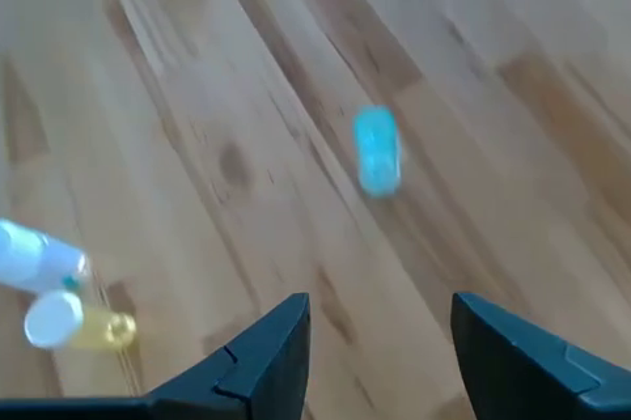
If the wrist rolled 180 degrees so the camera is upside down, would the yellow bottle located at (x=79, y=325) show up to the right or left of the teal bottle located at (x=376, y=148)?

Right.

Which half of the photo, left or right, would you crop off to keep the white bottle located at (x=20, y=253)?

Right.

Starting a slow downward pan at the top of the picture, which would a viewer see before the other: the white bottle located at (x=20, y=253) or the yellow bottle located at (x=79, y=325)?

The white bottle.

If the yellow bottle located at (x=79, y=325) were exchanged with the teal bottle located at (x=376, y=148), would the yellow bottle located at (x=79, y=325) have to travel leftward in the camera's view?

No.

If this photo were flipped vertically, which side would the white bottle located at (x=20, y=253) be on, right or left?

Left.

